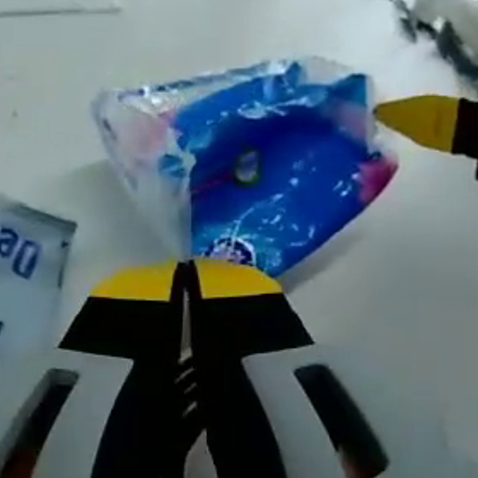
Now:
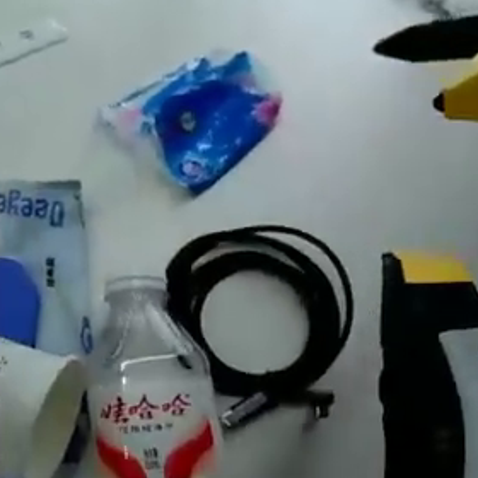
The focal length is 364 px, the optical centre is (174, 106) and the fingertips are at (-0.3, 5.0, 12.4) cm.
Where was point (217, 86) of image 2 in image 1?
[309, 118]
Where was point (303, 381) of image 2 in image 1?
out of view
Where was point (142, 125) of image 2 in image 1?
[166, 158]
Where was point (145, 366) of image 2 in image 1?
out of view
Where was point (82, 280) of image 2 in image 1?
[33, 367]
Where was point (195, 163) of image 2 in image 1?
[239, 246]
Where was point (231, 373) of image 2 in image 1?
out of view
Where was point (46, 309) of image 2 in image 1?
out of view
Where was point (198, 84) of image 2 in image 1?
[282, 107]
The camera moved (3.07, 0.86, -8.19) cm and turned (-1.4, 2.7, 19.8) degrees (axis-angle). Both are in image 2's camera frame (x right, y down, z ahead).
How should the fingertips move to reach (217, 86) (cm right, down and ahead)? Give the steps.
Match in image 1: (309, 118)
Lens distortion: small
Corrected for the turn = (309, 118) rotated by (1.4, -2.7, -19.8) degrees = (285, 66)
Shift in x = 285 - 217 = 68 px
Pixels from centre = 285 - 174 = 111 px
Depth = (focal length · move right - pixels from centre · move ahead) / shift = (364 · 3.07 - 111 · (-8.19)) / 68 = (1117.48 - (-909.09)) / 68 = 2026.57 / 68 = 29.8 cm
Right of the camera = (x - centre x) · depth / focal length = (217 - 174) · 29.8 / 364 = 3.5 cm
Down from the camera = (y - centre y) · depth / focal length = (86 - 106) · 29.8 / 364 = -1.6 cm
Offset = (right, down, depth) - fingertips = (3.5, -1.6, 29.8) - (-0.3, 5.0, 12.4) = (3.8, -6.6, 17.4) cm
Would the fingertips close on that exact spot? no
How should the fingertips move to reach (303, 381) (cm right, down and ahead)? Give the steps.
Match in image 1: out of view, so can't triangulate
Estimated depth ≈ 14.3 cm
Right of the camera ≈ 6.8 cm
Down from the camera ≈ 14.6 cm
Offset = (right, down, depth) - fingertips = (6.8, 14.6, 14.3) - (-0.3, 5.0, 12.4) = (7.1, 9.6, 1.9) cm
Would the fingertips close on that exact spot? no
